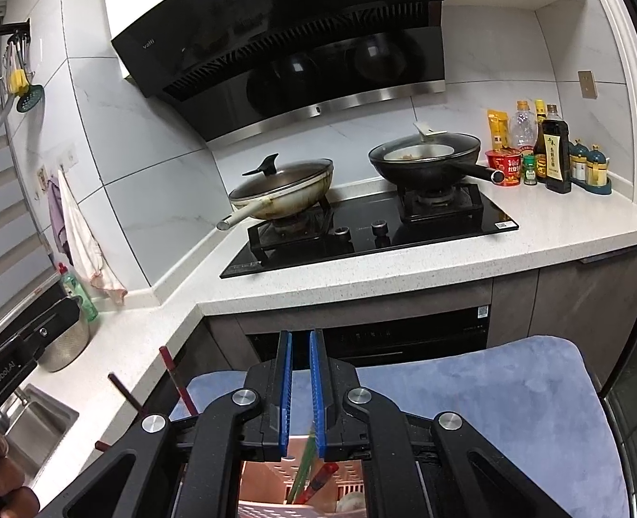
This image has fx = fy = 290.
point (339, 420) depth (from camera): 7 cm
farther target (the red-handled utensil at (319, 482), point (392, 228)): point (392, 228)
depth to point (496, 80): 77 cm
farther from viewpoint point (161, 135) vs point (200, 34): point (161, 135)
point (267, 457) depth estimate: 6 cm
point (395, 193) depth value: 97 cm
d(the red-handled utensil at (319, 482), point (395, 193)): 94 cm
